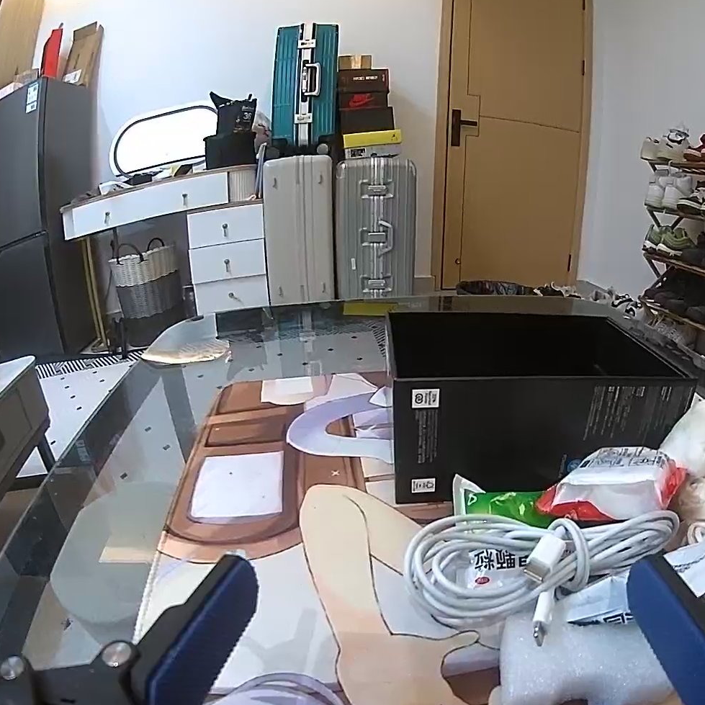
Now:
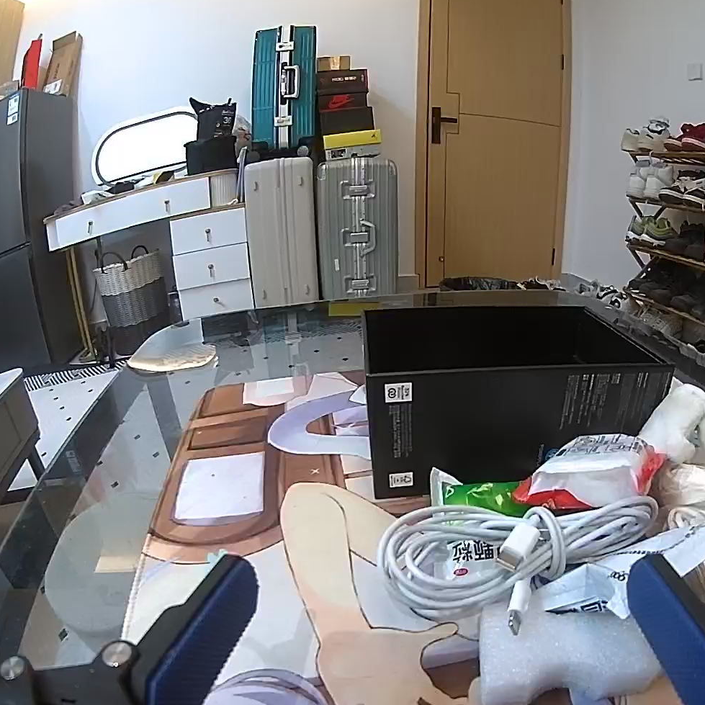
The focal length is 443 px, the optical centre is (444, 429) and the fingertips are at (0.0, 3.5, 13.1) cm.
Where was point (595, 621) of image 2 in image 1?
[617, 633]
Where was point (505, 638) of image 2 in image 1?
[529, 648]
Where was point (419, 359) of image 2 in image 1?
[443, 365]
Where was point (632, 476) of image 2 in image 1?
[656, 490]
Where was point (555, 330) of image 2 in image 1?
[576, 339]
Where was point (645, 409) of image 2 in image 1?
[667, 422]
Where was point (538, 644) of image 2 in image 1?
[561, 654]
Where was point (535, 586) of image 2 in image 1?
[557, 597]
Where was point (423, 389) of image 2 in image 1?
[449, 396]
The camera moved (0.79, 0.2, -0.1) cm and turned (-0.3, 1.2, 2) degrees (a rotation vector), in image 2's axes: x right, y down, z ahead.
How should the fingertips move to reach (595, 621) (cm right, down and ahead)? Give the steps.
Match in image 1: (617, 633)
Lens distortion: too large to triangulate
Depth by eye ≈ 14.5 cm
Right of the camera ≈ 5.6 cm
Down from the camera ≈ 7.1 cm
Offset = (right, down, depth) − fingertips = (5.6, 7.1, 14.5) − (0.0, 3.5, 13.1) = (5.6, 3.6, 1.4) cm
Would the fingertips close on that exact spot? no
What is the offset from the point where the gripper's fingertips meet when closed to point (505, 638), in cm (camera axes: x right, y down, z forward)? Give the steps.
Match in image 1: (529, 648)
Lens distortion: too large to triangulate
Depth by eye ≈ 13.9 cm
Right of the camera ≈ 2.1 cm
Down from the camera ≈ 7.2 cm
Offset = (right, down, depth) − fingertips = (2.1, 7.2, 13.9) − (0.0, 3.5, 13.1) = (2.1, 3.7, 0.8) cm
Would the fingertips close on that exact spot? no
